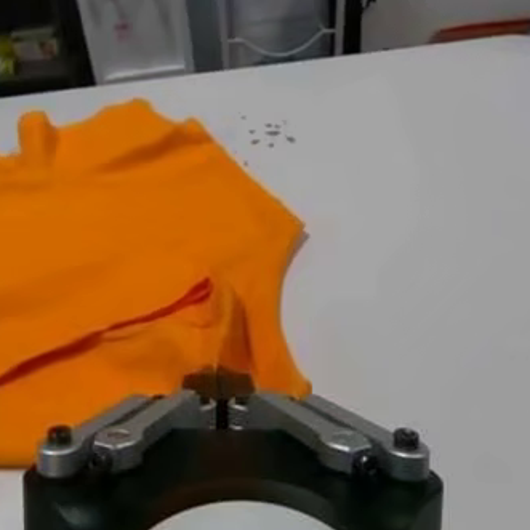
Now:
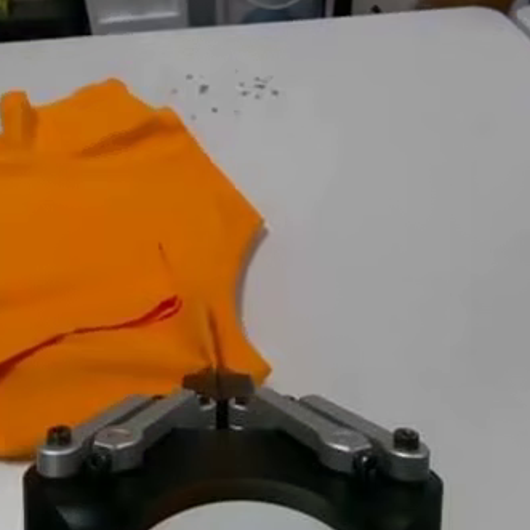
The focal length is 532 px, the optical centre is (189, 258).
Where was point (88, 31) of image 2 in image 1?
[95, 83]
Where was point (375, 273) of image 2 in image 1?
[442, 371]
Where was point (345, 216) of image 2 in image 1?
[391, 291]
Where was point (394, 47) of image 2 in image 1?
[425, 82]
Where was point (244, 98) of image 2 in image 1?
[255, 146]
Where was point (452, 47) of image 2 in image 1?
[493, 78]
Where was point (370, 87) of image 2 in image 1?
[403, 128]
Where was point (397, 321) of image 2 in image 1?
[485, 446]
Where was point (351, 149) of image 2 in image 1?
[389, 203]
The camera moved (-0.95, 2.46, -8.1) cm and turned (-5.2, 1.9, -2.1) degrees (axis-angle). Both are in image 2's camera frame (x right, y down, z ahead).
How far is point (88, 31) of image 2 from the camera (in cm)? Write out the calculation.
Same point in image 1: (95, 83)
Lens distortion: small
Corrected for the turn = (95, 83) rotated by (5.2, -1.9, 2.1) degrees = (81, 23)
Parallax in y = 23 - 31 = -8 px, too small to triangulate
Depth by eye ~ 164.9 cm
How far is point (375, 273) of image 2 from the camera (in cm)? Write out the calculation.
Same point in image 1: (442, 371)
Lens distortion: small
Corrected for the turn = (442, 371) rotated by (5.2, -1.9, 2.1) degrees = (414, 329)
Parallax in y = 329 - 273 = 56 px
Pixels from centre = 329 - 258 = 71 px
Depth = (focal length * move down - pixels from centre * move ahead) / parallax = (532 * 2.46 - 71 * (-8.1)) / 56 = (1308.72 - (-575.1)) / 56 = 1883.82 / 56 = 33.6 cm
